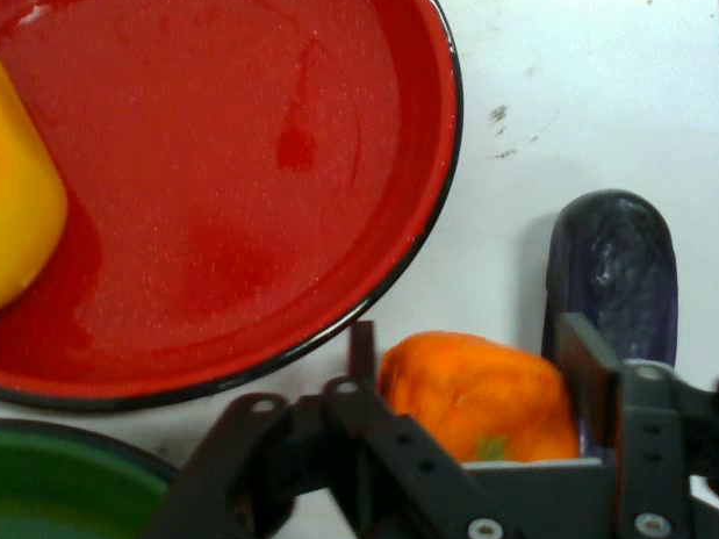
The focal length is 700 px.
Q: whats closer to the camera the tangerine @ column 477, row 393 or the red plate @ column 252, row 202
A: Looks like the tangerine.
Q: Camera distance of point column 62, row 76? [inches]
A: Around 11 inches.
Q: If I'm looking through this camera, how far away is point column 144, row 365? [inches]
A: Close to 9 inches.
Q: What depth would a depth sensor at the camera report for point column 638, row 81? [inches]
A: About 12 inches.
Q: What depth would a depth sensor at the camera report for point column 545, row 83? [inches]
A: About 12 inches.
